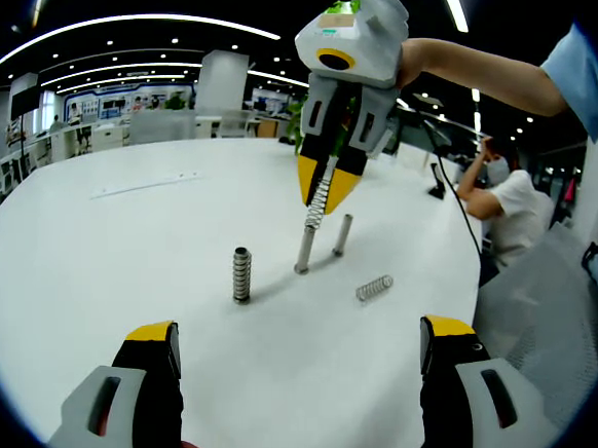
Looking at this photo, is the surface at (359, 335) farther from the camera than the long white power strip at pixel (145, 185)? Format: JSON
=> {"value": false}
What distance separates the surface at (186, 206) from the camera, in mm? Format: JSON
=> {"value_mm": 346}
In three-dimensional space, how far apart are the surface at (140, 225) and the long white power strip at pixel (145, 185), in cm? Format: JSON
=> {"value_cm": 18.0}
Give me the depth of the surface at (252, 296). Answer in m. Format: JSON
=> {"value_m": 0.209}
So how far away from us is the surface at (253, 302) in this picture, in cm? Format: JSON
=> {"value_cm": 20.2}
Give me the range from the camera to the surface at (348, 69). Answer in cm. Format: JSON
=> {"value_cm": 13.3}
